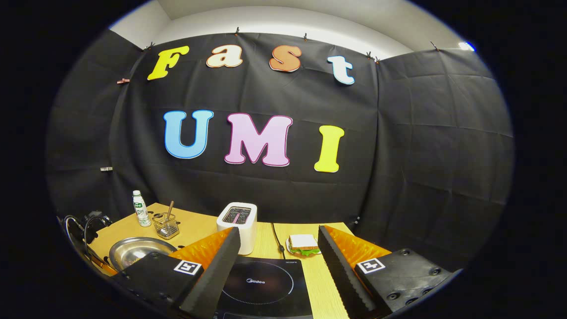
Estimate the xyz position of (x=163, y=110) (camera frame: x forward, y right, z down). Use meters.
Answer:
(0.726, -0.727, -0.337)

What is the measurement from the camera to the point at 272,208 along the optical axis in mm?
911

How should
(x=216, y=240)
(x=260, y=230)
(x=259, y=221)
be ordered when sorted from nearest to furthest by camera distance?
(x=216, y=240) < (x=260, y=230) < (x=259, y=221)

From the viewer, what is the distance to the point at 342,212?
97.4 centimetres

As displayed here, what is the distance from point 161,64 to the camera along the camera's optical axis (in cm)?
67.3

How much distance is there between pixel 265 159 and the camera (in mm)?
892

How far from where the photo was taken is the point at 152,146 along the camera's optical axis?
727 mm

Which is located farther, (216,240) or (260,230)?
(260,230)

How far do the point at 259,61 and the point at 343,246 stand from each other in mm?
1132

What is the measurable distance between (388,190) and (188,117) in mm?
1332

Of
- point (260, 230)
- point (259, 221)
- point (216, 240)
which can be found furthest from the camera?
point (259, 221)

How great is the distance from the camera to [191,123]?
31.61 inches

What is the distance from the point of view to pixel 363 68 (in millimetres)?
968

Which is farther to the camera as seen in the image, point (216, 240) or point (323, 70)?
point (323, 70)

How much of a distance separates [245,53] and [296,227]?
4.081 feet

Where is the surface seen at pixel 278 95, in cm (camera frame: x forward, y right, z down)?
(88.9, -2.7, -43.2)

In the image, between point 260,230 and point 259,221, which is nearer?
point 260,230

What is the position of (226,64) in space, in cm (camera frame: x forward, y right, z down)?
(82.3, -37.0, -70.6)

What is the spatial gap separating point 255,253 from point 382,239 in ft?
2.71

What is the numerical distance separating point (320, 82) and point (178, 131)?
0.95 m

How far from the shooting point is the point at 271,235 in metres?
0.66

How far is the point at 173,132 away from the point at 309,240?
951 millimetres

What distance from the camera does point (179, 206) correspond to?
820 mm
